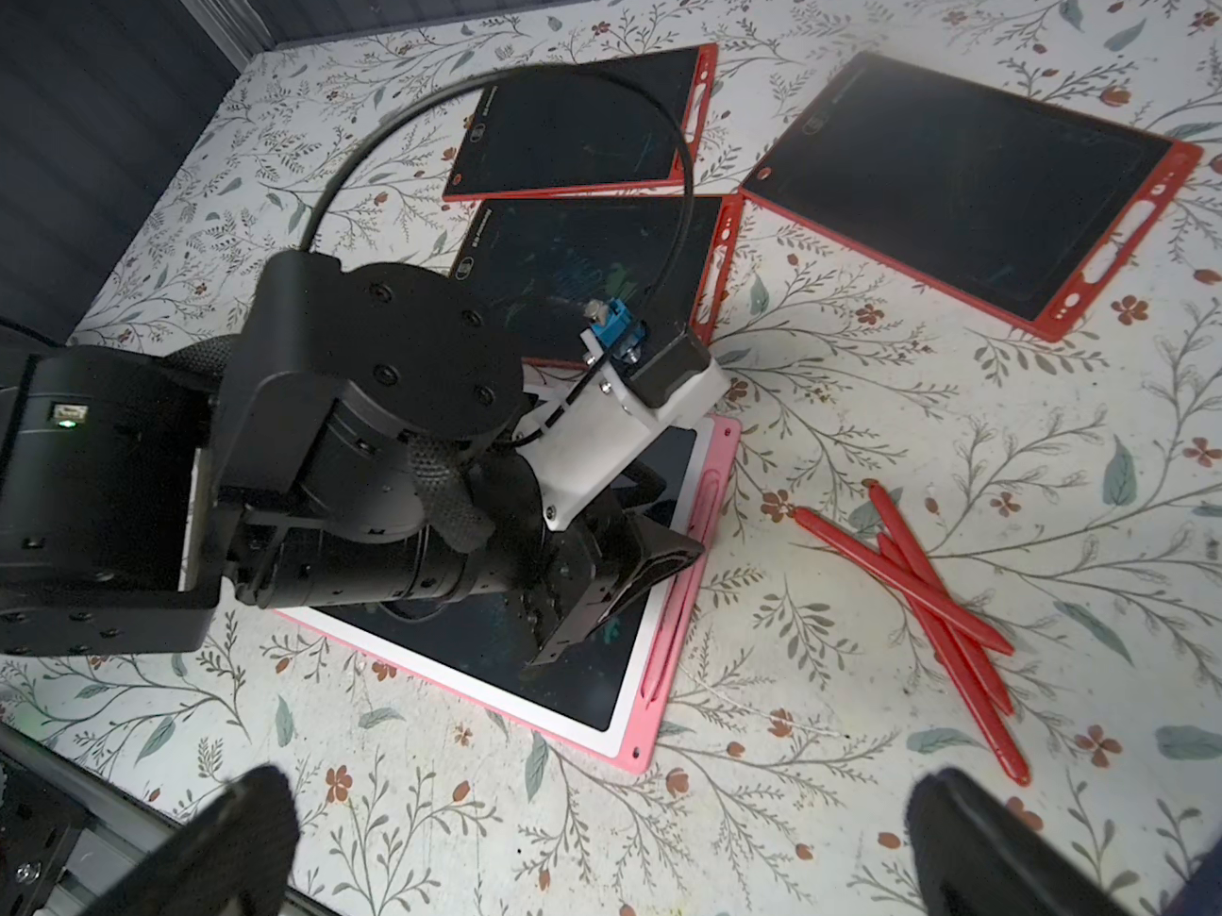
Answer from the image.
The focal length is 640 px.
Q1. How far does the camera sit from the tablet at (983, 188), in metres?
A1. Depth: 0.389 m.

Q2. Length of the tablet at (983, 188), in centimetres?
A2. 22.1 cm.

